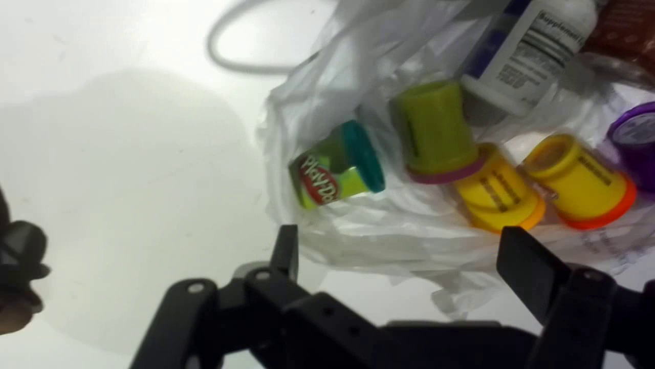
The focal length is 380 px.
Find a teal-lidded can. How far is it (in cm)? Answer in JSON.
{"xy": [332, 171], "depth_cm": 23.0}
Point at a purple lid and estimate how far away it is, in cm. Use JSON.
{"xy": [447, 176], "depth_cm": 22.7}
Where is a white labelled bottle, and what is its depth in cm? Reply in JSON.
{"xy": [538, 57], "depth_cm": 20.8}
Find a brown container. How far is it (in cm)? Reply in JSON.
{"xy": [631, 35], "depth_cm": 20.5}
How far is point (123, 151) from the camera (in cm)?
26.7
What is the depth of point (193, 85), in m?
0.247
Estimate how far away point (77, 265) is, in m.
0.313
